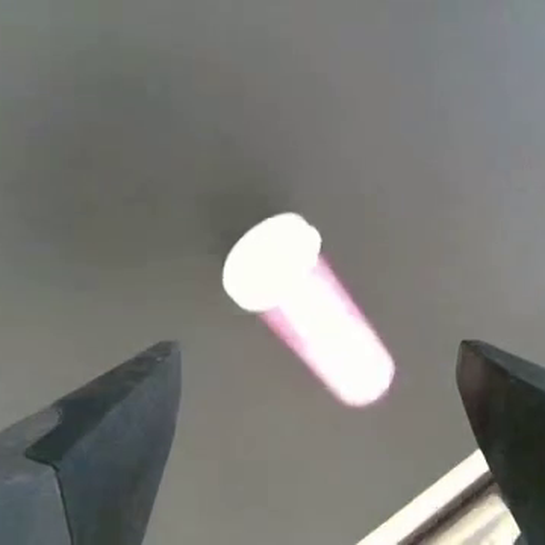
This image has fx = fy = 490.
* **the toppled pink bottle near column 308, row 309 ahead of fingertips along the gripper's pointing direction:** 4 centimeters
